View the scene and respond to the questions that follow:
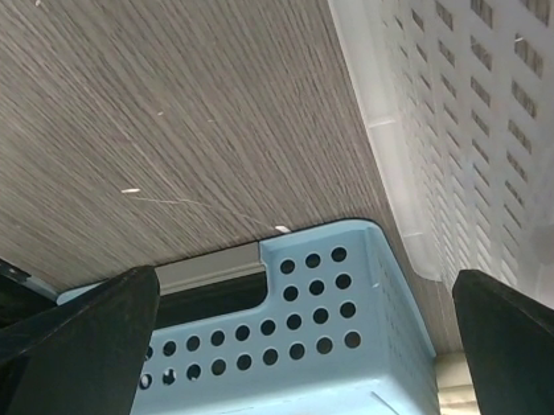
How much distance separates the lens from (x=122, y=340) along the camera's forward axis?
0.125 metres

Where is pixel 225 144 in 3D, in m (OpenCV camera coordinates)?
(-0.021, -0.026, 0.220)

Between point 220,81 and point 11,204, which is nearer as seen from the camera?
point 220,81

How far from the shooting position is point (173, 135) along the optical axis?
21.3 centimetres

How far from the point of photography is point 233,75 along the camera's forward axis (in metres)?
0.190

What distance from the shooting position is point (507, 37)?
0.094 m

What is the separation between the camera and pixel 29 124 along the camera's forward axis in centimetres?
20.4

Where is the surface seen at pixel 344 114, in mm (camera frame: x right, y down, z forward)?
(27, -37, 208)

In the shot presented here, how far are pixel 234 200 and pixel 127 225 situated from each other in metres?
0.057

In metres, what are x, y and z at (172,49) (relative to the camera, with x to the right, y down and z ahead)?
(-0.035, -0.053, 0.179)

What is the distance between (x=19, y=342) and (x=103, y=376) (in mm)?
28

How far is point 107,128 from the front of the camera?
209 mm

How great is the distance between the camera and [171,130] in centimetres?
21.1

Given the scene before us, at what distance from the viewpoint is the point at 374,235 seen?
0.276m

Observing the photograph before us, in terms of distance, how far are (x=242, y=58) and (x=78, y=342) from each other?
0.116m

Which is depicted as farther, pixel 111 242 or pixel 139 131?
pixel 111 242

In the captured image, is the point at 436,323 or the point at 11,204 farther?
the point at 436,323

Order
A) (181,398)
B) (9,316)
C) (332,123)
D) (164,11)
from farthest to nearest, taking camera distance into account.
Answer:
(9,316), (181,398), (332,123), (164,11)

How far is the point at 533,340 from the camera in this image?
0.094m

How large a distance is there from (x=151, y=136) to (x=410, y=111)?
103 millimetres

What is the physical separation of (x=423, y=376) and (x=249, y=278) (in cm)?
16.8

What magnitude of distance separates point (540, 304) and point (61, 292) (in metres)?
0.288

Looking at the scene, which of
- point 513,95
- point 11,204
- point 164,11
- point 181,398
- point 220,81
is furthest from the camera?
point 181,398
